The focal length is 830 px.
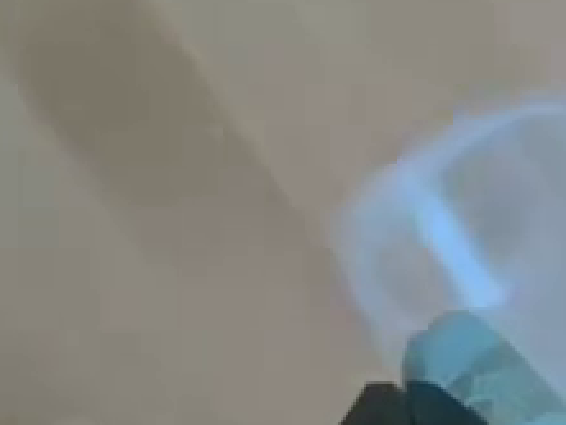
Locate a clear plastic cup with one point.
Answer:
[503,247]

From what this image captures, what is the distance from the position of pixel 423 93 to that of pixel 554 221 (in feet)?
0.23

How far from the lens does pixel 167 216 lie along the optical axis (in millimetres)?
272

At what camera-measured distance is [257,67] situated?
10.65 inches

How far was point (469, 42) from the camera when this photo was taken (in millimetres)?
284

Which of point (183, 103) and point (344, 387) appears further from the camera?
point (344, 387)

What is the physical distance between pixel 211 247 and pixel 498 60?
115 millimetres

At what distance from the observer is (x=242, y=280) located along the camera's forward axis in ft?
0.92

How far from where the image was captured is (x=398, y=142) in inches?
11.17

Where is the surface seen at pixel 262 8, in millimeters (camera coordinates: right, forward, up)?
(-6, 268, 62)

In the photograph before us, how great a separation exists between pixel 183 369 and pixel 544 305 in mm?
134

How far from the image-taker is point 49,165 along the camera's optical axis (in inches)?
10.31

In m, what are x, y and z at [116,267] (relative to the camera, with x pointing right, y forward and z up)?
(-0.053, 0.271, -0.018)

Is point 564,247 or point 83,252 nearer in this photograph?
point 83,252

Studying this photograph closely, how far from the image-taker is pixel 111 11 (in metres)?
0.26

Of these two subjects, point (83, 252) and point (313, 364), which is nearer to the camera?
point (83, 252)

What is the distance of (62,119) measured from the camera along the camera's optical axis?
0.854ft

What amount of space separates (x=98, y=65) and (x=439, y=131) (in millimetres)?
113
